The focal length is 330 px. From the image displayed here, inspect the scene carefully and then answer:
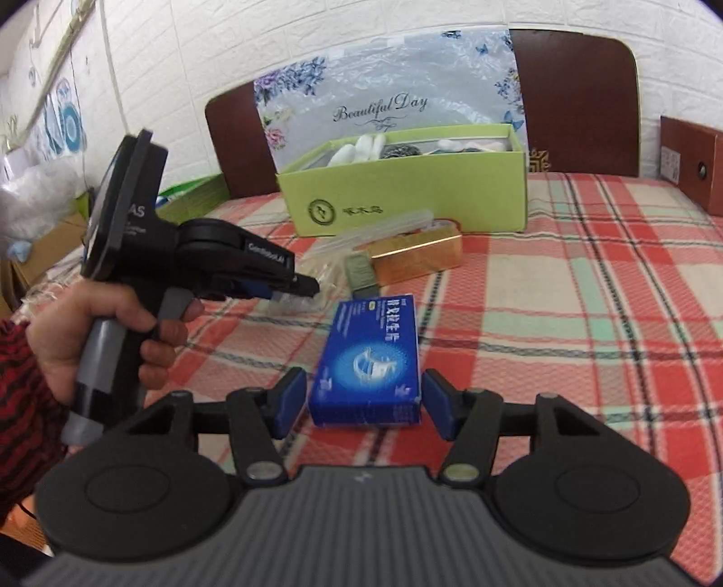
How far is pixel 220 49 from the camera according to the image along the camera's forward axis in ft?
1.76

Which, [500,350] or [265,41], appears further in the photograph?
[265,41]

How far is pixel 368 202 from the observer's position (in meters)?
0.36

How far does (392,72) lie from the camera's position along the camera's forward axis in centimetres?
46.3

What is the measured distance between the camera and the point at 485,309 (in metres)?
0.24

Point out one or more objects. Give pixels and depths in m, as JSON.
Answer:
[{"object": "blue carton", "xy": [368, 361], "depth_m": 0.157}]

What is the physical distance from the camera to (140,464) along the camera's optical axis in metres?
0.05

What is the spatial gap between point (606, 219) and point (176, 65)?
915mm

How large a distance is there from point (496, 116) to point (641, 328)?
1.335ft

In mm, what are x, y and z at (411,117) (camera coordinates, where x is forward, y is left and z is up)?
(498, -82, 290)

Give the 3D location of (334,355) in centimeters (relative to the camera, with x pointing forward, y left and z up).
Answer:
(16.7, 1.4, -3.2)

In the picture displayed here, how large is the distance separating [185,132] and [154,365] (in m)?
0.77

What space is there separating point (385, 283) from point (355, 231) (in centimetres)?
9.3

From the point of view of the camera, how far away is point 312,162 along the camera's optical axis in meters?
0.44

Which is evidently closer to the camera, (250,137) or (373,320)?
(373,320)

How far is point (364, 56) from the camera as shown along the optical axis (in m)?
0.46

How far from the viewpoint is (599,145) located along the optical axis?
399mm

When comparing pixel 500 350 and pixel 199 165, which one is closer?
pixel 500 350
